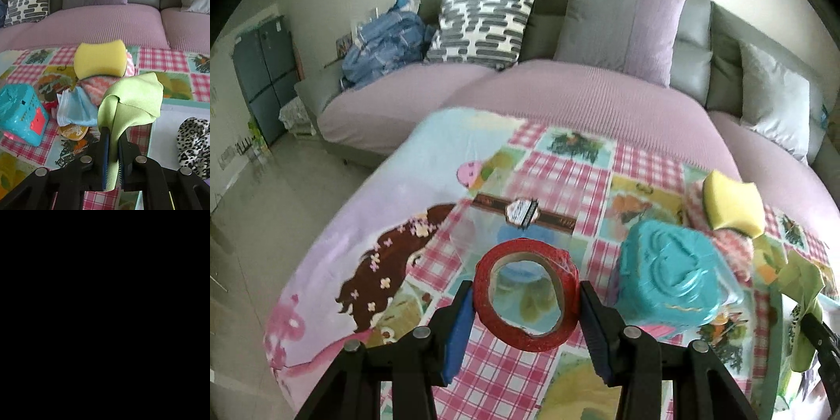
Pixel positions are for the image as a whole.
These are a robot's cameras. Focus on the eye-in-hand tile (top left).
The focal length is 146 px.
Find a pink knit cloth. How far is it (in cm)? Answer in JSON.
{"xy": [98, 87], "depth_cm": 27.2}
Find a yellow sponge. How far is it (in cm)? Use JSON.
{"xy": [100, 59], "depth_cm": 25.5}
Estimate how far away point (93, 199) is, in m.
0.159
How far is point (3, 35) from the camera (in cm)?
72.9
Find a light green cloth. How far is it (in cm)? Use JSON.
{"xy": [132, 101], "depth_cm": 12.7}
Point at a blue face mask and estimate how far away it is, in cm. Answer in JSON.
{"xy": [76, 109], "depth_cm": 22.9}
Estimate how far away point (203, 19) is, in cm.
53.3
